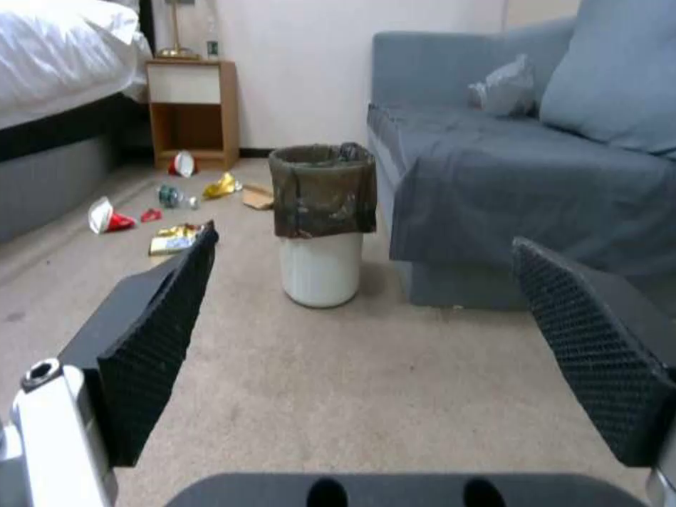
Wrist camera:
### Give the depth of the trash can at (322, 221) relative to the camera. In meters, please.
Approx. 0.740 meters.

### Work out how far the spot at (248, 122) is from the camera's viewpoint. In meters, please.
Approx. 2.045 meters.

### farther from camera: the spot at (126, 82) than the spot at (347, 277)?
Yes.

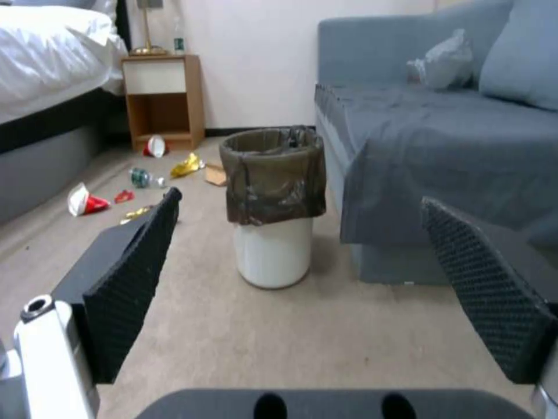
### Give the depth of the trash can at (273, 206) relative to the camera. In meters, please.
Approx. 0.606 meters.

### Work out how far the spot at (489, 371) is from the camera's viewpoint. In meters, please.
Approx. 0.475 meters.

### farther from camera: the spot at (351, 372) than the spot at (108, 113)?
No.

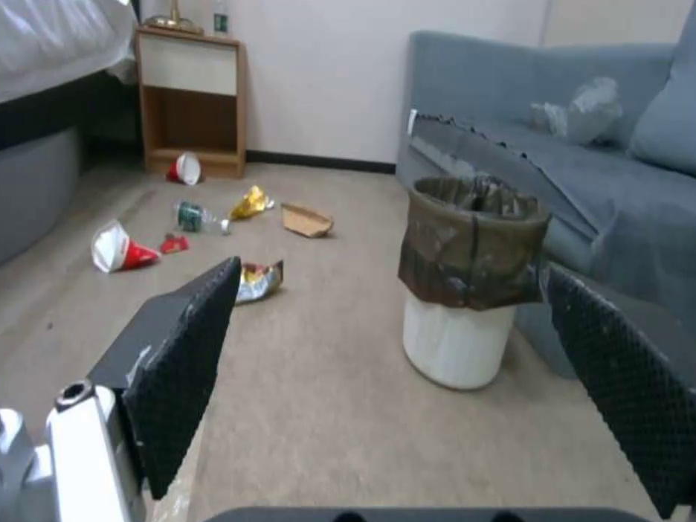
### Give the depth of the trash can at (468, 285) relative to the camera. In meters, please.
Approx. 0.583 meters.

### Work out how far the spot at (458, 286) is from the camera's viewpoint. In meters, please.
Approx. 0.588 meters.

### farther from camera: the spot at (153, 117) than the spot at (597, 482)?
Yes.

